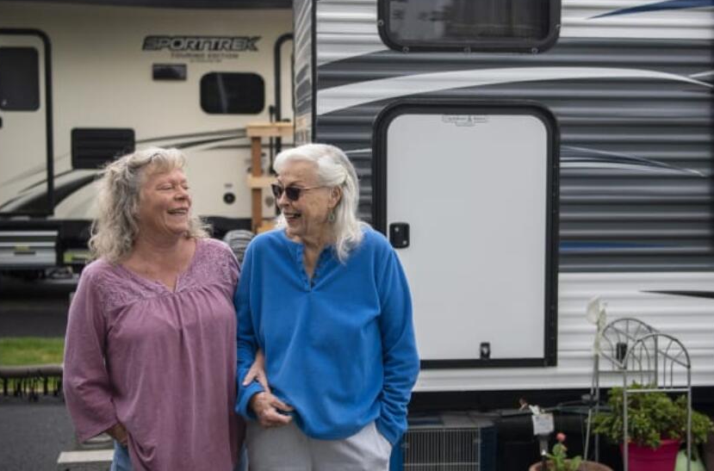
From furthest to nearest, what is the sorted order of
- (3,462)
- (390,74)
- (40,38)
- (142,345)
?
1. (40,38)
2. (3,462)
3. (390,74)
4. (142,345)

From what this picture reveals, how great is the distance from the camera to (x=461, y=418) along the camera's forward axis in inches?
219

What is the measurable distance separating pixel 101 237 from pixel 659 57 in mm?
3126

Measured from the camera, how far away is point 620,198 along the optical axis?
17.5 ft

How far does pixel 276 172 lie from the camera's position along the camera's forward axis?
332cm

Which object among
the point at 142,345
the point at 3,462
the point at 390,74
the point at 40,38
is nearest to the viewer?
the point at 142,345

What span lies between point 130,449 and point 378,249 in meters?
0.87

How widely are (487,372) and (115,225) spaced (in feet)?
8.48

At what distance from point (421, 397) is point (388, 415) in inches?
84.9

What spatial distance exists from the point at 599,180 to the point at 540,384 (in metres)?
1.01

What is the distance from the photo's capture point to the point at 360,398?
3162 mm

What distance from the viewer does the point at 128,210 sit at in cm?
319

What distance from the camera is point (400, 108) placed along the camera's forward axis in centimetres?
525

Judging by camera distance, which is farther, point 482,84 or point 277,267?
point 482,84

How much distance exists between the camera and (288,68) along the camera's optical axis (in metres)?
10.8

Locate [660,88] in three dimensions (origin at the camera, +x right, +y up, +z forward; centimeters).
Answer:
(144, 70, 534)

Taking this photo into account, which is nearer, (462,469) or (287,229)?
(287,229)

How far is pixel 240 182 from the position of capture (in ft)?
35.9

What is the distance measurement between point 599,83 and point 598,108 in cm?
11

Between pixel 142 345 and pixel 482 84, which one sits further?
pixel 482 84

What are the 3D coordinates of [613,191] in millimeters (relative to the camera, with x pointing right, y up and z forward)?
(1216, 208, 5334)

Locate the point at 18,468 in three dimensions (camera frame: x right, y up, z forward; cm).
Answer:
(-184, -127, 631)

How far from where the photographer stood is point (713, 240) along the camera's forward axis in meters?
5.37
